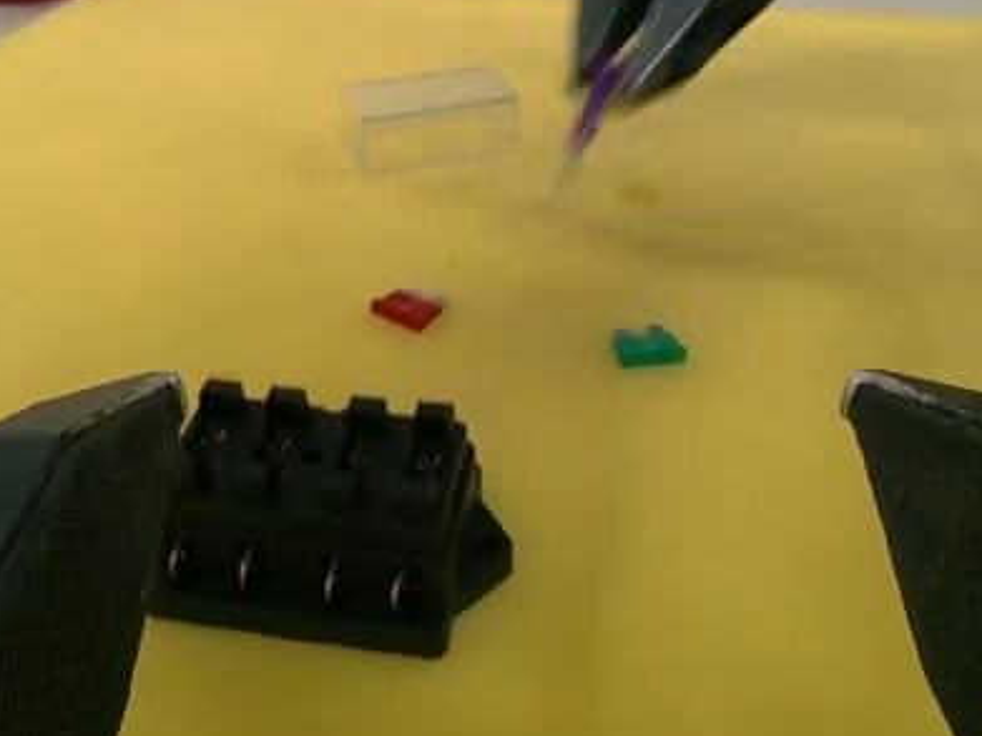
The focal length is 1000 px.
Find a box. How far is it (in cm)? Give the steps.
Location: (327, 518)
Opposite edges: (322, 641), (359, 397)
Size in pixels = √((359 - 322)² + (641 - 397)²) = 247 px
Actual size ≈ 4.9 cm
Distance = focal length × actual size / size in pixels = 1000 × 4.9 / 247 = 19.8 cm
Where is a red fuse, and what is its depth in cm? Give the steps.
Location: (410, 312)
Opposite edges: (373, 300), (439, 316)
Size in pixels = √((439 - 373)² + (316 - 300)²) = 68 px
Actual size ≈ 2.0 cm
Distance = focal length × actual size / size in pixels = 1000 × 2.0 / 68 = 29.4 cm
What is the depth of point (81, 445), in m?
0.077
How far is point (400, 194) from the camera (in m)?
0.361
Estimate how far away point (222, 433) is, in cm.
21.1
